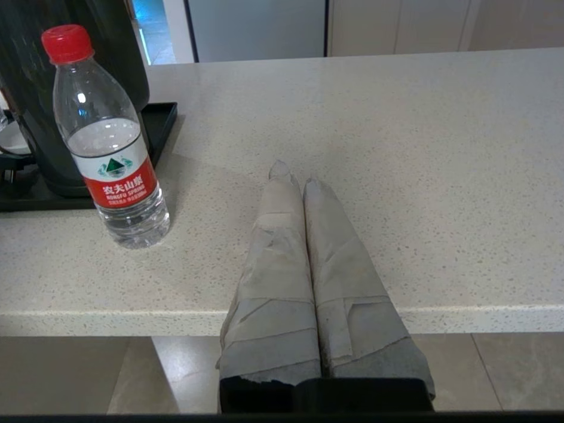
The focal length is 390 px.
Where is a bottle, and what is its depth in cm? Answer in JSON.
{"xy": [95, 112], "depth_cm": 29.5}
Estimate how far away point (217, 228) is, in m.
0.404
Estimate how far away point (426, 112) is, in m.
0.558
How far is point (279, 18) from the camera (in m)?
1.722
